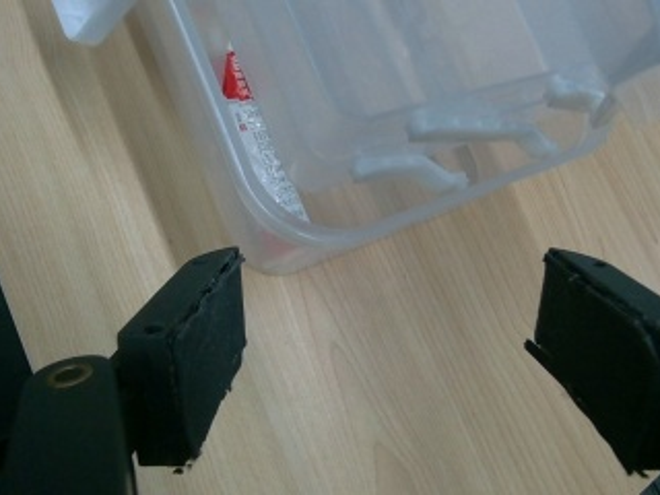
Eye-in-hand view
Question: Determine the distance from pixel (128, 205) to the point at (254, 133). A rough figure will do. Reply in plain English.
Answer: 7 cm

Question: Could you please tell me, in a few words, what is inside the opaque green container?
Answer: The container is actually clear, not green; it holds a red-and-white item.

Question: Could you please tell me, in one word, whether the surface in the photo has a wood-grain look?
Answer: Yes

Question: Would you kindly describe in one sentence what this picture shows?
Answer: Two dark gripper jaws are seen above a light wood-grain surface, near a clear plastic container with a red-and-white printed item inside.

